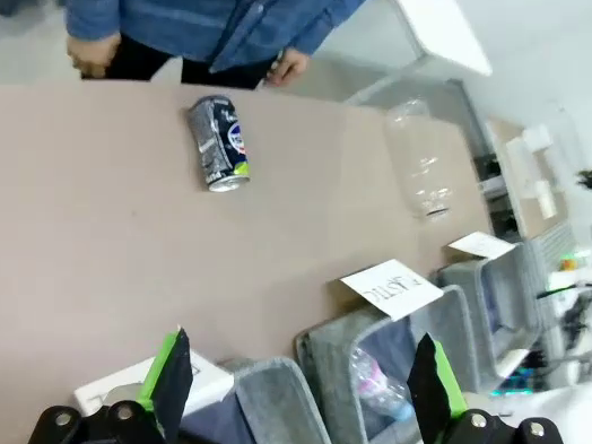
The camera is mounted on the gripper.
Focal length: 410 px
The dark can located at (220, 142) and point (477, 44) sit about 1388 mm from each other.
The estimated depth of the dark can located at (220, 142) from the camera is 476 mm.
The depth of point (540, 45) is 2577 mm.
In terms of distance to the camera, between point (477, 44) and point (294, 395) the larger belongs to point (477, 44).
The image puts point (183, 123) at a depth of 500 mm.
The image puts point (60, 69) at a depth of 1195 mm.
